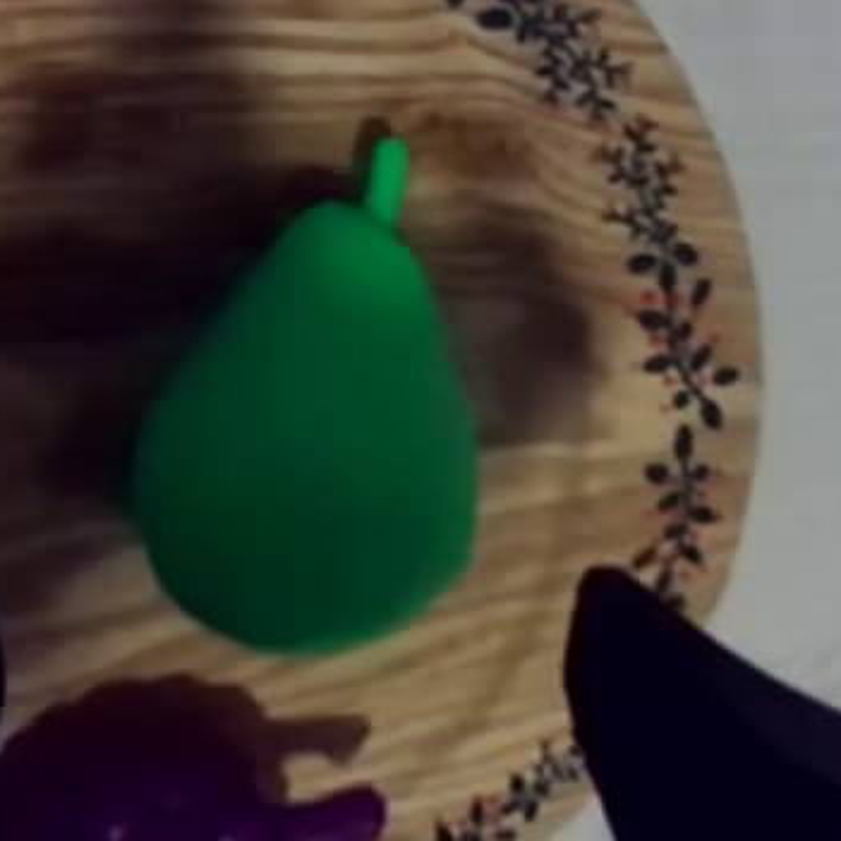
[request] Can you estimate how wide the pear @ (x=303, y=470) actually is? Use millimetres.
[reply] 59
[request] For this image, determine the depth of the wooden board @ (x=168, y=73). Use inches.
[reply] 6.9
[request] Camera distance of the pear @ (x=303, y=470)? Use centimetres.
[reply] 15.5
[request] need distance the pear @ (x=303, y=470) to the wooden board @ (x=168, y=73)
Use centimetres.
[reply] 8.3
